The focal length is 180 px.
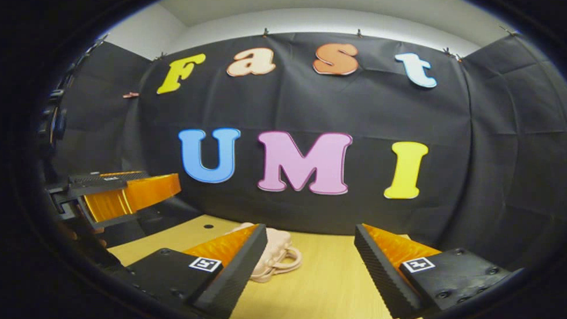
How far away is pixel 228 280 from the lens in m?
0.06

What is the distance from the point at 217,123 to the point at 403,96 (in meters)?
0.80

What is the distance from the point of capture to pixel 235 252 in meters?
0.09

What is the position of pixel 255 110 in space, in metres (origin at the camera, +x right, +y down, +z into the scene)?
(-0.124, -0.237, 0.716)

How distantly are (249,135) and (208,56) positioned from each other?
18.63 inches

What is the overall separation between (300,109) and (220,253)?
25.42 inches

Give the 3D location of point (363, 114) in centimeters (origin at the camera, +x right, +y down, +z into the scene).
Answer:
(29.9, -20.4, 60.8)

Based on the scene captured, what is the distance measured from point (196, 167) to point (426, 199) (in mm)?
1075

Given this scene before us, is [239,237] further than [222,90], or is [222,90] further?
[222,90]

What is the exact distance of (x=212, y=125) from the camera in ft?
2.26

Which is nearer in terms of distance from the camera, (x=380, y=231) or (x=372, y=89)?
(x=380, y=231)

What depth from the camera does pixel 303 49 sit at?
2.104 ft

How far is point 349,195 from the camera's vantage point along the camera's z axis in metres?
0.65

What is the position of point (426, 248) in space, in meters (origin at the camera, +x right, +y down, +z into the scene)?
(0.089, 0.065, 0.067)

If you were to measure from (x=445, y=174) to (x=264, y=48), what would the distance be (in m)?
1.07

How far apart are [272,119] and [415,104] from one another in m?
0.62

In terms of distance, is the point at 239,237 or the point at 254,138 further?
the point at 254,138

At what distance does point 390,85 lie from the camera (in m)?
0.57

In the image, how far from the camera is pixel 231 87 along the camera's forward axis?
651 mm

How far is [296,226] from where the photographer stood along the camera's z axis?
28.72 inches

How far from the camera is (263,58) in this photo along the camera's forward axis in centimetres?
63.8
